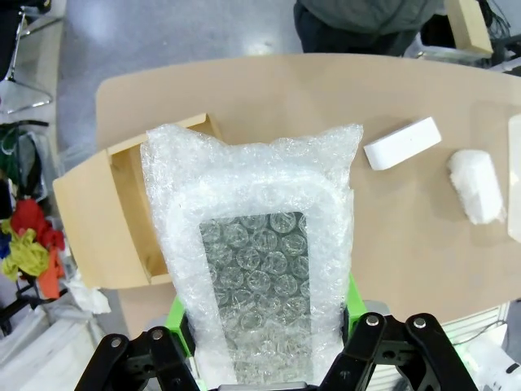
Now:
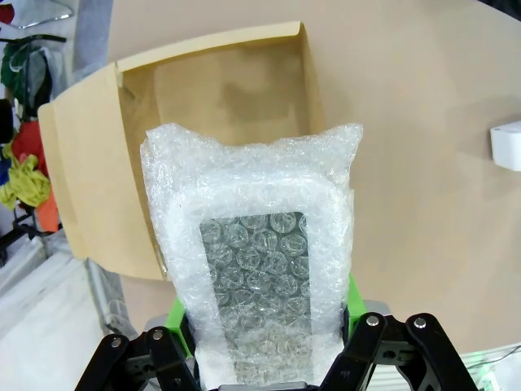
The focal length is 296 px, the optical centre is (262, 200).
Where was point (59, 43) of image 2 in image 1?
[43, 127]
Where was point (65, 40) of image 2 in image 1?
[48, 124]
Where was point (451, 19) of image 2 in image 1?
[319, 76]
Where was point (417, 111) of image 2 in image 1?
hidden
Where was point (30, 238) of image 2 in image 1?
[33, 308]
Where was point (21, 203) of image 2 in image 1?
[23, 274]
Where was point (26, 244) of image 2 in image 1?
[29, 315]
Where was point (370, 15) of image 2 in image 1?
[259, 91]
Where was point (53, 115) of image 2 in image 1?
[64, 187]
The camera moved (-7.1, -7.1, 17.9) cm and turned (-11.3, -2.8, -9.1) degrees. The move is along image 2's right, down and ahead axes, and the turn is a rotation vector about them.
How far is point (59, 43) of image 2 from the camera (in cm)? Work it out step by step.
Match in image 1: (43, 127)
Lens distortion: too large to triangulate
Estimated depth ≈ 109.8 cm
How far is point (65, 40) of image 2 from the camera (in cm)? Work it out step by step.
Match in image 1: (48, 124)
Lens distortion: too large to triangulate
Estimated depth ≈ 111.0 cm
